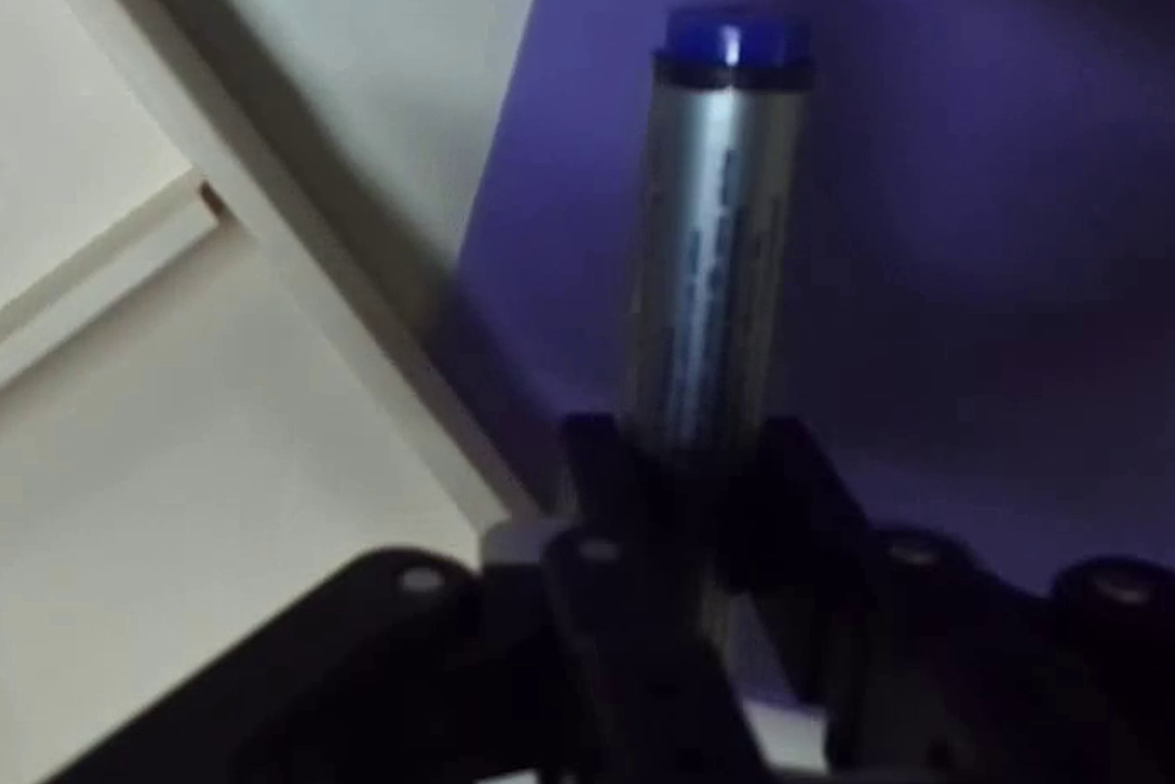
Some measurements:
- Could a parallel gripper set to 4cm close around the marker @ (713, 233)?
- yes
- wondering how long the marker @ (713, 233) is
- 5.9cm
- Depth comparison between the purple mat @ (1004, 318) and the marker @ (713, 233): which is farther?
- the purple mat
